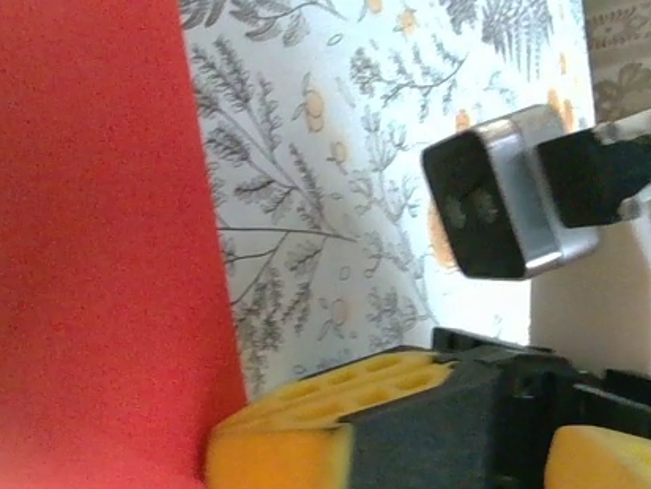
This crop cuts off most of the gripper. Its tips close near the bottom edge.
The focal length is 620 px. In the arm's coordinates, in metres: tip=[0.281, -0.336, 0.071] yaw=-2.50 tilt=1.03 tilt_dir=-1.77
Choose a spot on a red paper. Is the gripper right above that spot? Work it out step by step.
Red paper: at (18, 85)
Spot straight below the gripper: (97, 439)
Offset right in the image ≈ -0.021 m
Offset up in the image ≈ 0.067 m
Image right, in the arm's axes = (cos(yaw), sin(yaw)) = (cos(-2.50), sin(-2.50)) = (-0.801, -0.598)
Image up, in the arm's axes = (-sin(yaw), cos(yaw)) = (0.598, -0.801)
Move = offset right * image right + offset up * image up = -0.021 * (-0.801, -0.598) + 0.067 * (0.598, -0.801) = (0.057, -0.041) m
New position = tip + move = (0.281, -0.336) + (0.057, -0.041) = (0.338, -0.377) m
Length of the move = sqrt(0.057^2 + (-0.041)^2) = 0.070 m
Lined up (within 0.02 m)? 0.070 >= 0.02, so no
